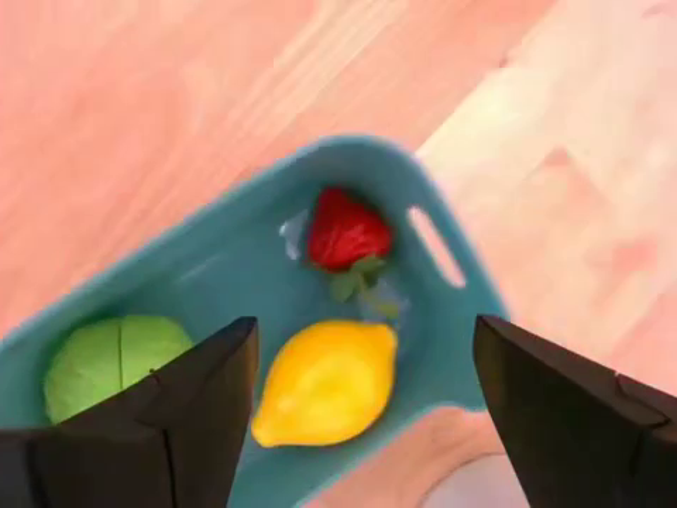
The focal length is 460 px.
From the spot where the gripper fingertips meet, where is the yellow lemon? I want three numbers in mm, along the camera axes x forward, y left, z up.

(47, 8, -25)

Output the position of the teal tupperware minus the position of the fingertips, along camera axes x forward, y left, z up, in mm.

(76, 50, 14)

